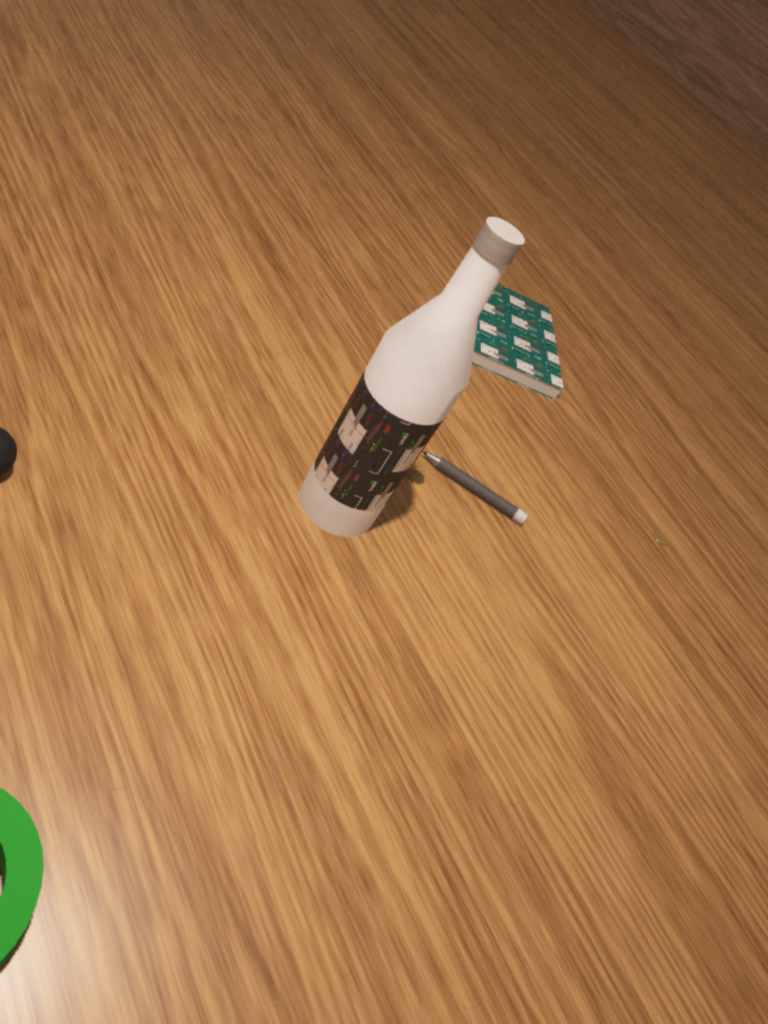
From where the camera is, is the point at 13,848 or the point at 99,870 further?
the point at 99,870

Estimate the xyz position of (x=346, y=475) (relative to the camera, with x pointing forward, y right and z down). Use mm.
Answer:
(636, -32, -31)

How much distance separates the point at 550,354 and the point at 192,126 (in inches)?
23.46

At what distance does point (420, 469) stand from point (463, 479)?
47 mm

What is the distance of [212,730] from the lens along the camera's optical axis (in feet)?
1.71

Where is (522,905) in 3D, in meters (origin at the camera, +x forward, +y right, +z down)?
(0.539, 0.099, 0.282)

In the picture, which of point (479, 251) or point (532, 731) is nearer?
point (479, 251)

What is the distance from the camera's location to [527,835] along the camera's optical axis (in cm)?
57.7

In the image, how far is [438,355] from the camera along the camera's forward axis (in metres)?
0.55

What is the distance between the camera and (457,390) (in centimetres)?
57.5

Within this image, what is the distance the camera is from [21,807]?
1.378ft

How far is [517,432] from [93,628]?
0.57m

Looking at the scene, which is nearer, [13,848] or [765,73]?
[13,848]

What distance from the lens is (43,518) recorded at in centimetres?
56.7

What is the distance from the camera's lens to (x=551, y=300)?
121.4 cm

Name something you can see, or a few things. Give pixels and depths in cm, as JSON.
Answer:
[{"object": "marker", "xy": [477, 488], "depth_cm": 80.3}, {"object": "bottle", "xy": [405, 393], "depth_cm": 56.8}]

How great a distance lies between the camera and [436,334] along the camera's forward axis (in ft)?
1.79

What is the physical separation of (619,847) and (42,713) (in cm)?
45.0
